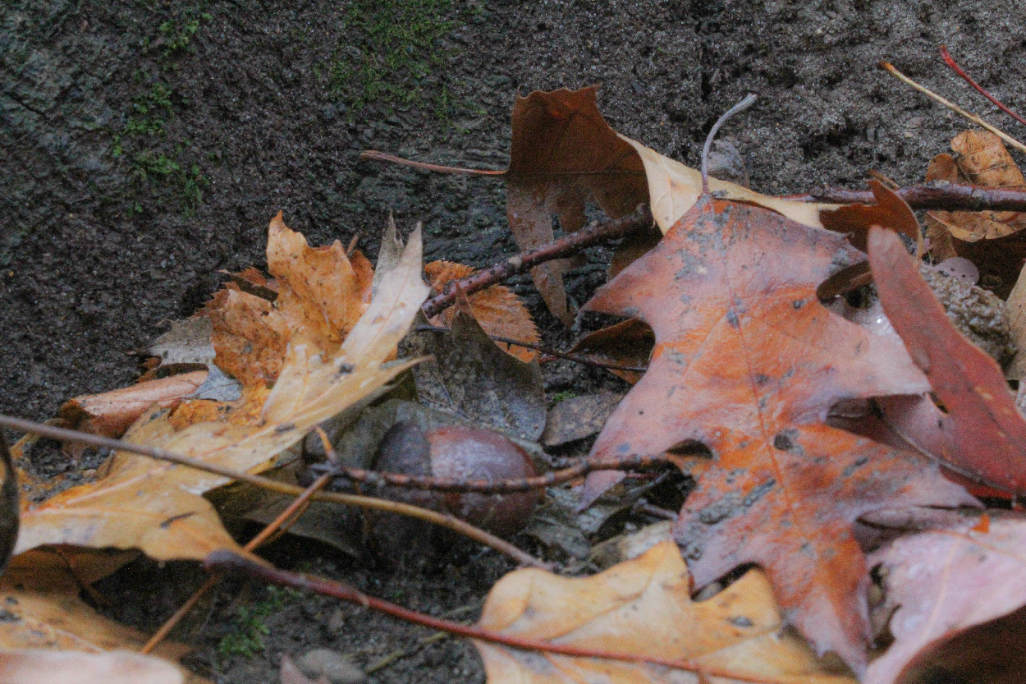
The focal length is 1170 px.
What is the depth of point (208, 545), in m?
0.157
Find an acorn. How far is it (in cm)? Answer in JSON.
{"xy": [459, 464], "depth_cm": 17.3}
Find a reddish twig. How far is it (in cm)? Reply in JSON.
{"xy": [492, 484], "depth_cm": 16.6}
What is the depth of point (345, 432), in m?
0.187
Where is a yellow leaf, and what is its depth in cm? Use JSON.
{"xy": [277, 429], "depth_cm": 17.6}
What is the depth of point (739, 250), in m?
0.200
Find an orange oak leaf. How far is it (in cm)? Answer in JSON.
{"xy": [767, 409], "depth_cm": 18.2}
